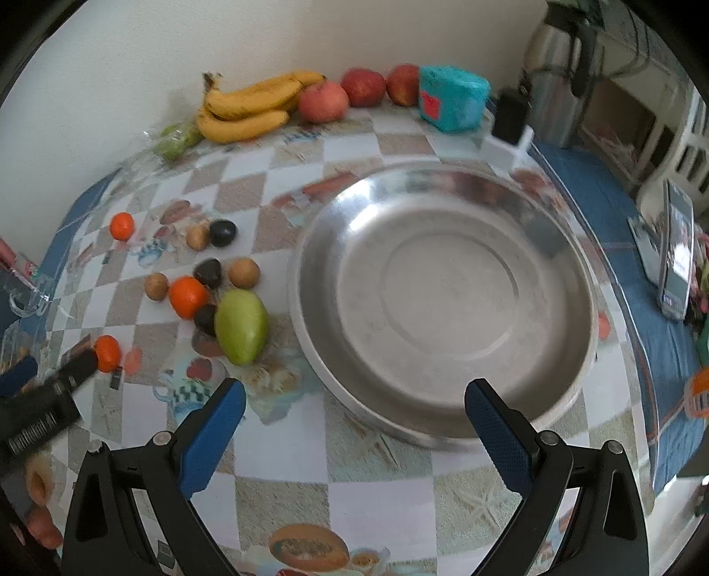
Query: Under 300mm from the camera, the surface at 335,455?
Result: yes
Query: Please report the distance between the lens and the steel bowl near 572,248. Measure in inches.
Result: Somewhere near 6.8in.
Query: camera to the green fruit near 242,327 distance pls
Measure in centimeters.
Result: Looks like 16.8cm.
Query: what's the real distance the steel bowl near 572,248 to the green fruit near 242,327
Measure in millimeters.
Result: Estimated: 266mm.
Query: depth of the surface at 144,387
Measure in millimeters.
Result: That's 182mm.
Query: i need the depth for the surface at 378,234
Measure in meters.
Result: The depth is 0.229m.
